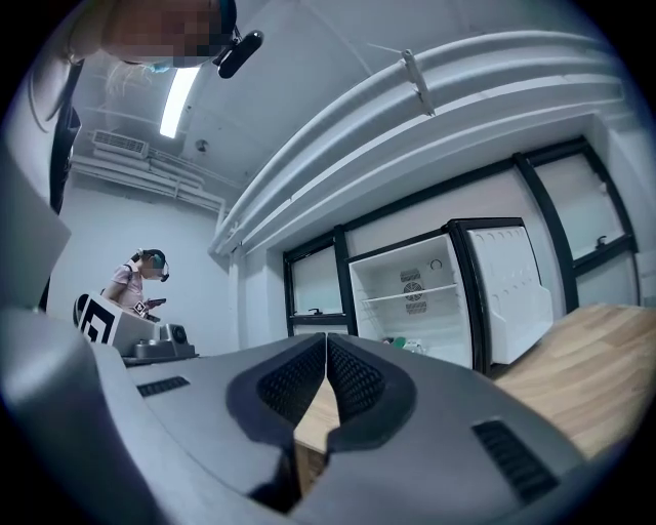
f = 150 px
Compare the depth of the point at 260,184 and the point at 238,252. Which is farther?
The point at 238,252.
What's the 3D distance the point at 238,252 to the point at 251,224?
801 mm.
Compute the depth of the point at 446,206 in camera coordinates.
967 mm.
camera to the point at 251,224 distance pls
1614 mm.
